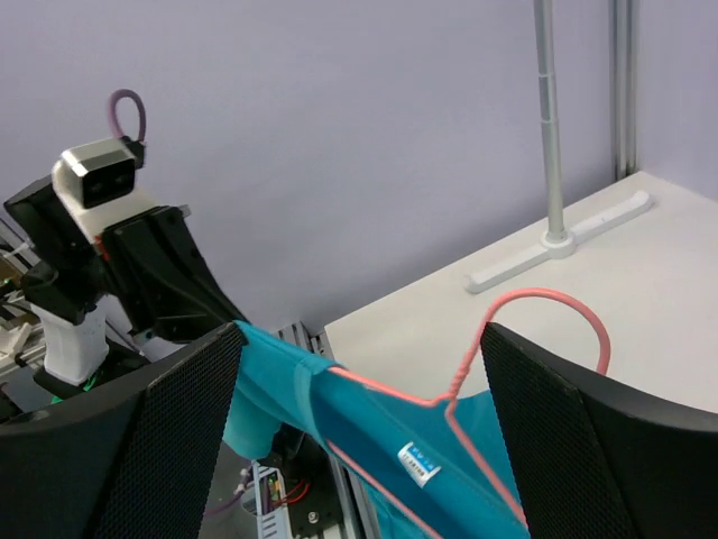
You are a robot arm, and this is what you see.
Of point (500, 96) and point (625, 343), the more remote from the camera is point (500, 96).
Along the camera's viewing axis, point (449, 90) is 722 mm out.
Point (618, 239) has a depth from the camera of 755 mm.
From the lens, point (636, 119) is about 815 mm away.
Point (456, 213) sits 861 mm from the camera.
